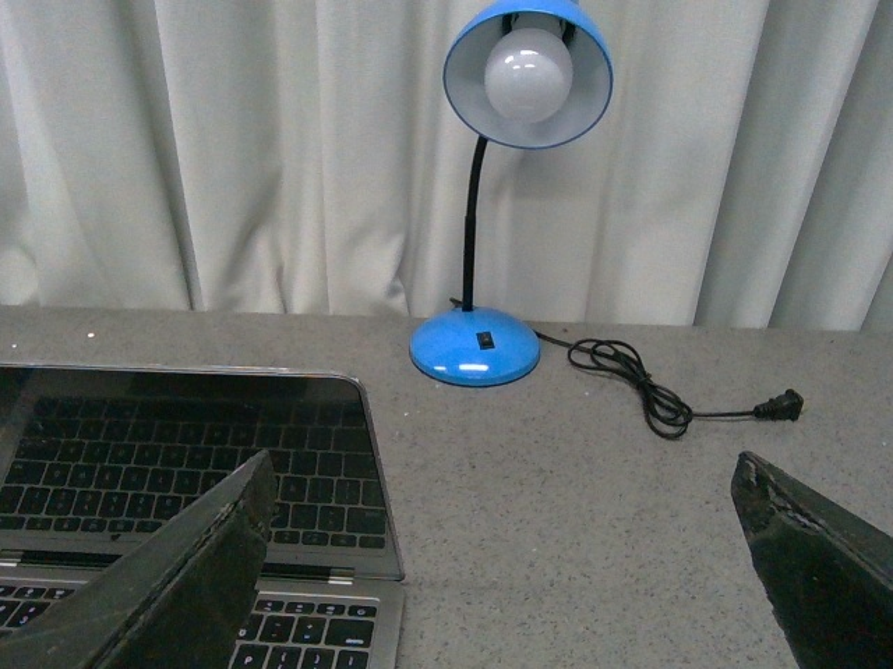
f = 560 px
Prompt: To switch this shot from landscape to portrait, suppose you rotate it a quarter turn to the right, clockwise. Would the blue lamp at (528, 73) then sit above or below the laptop at (336, 595)?
Response: below

Prompt: If a vertical line swept across the image from right to left, which would it hit last: the blue lamp at (528, 73) or the laptop at (336, 595)?
Response: the laptop

